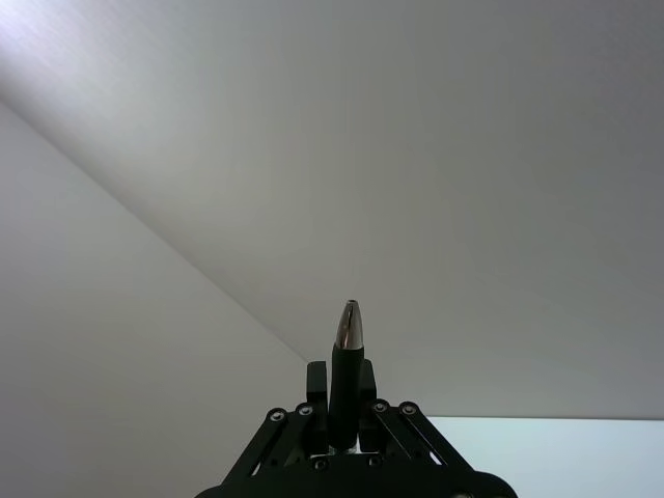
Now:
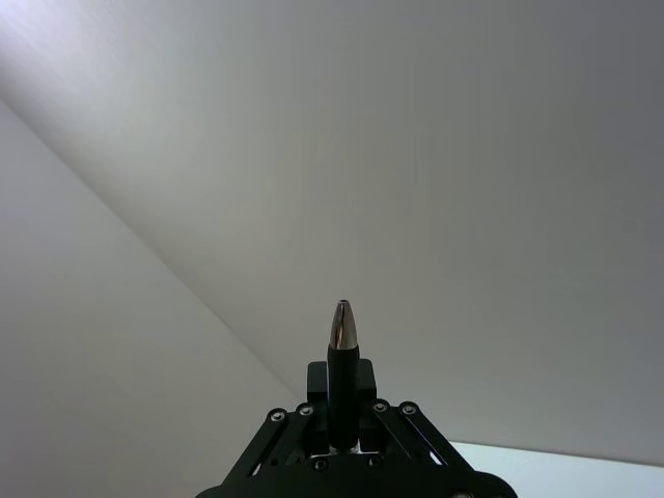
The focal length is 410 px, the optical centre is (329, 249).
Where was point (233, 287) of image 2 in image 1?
[259, 279]
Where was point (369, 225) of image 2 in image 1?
[380, 188]
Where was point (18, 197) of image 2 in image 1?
[49, 214]
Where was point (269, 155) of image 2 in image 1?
[270, 129]
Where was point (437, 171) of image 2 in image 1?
[439, 113]
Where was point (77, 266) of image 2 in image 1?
[110, 274]
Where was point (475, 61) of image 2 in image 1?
out of view
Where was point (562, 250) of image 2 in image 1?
[589, 179]
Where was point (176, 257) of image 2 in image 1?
[203, 257]
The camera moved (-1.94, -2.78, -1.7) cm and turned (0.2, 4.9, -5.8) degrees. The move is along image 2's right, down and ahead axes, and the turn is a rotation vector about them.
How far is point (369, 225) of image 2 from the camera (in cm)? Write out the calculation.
Match in image 1: (380, 188)
Lens distortion: small
Without the rotation = (380, 188) rotated by (-0.2, -4.9, 5.8) degrees = (350, 194)
Parallax in y = 194 - 225 = -31 px
Pixels from centre = 194 - 249 = -55 px
Depth = (focal length * move down - pixels from centre * move ahead) / parallax = (410 * (-2.78) - (-55) * (-1.7)) / (-31) = (-1139.8 - 93.5) / (-31) = -1233.3 / (-31) = 39.8 cm
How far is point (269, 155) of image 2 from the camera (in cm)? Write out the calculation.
Match in image 1: (270, 129)
Lens distortion: small
Without the rotation = (270, 129) rotated by (-0.2, -4.9, 5.8) degrees = (246, 122)
Parallax in y = 122 - 155 = -33 px
Pixels from centre = 122 - 249 = -127 px
Depth = (focal length * move down - pixels from centre * move ahead) / parallax = (410 * (-2.78) - (-127) * (-1.7)) / (-33) = (-1139.8 - 215.9) / (-33) = -1355.7 / (-33) = 41.1 cm
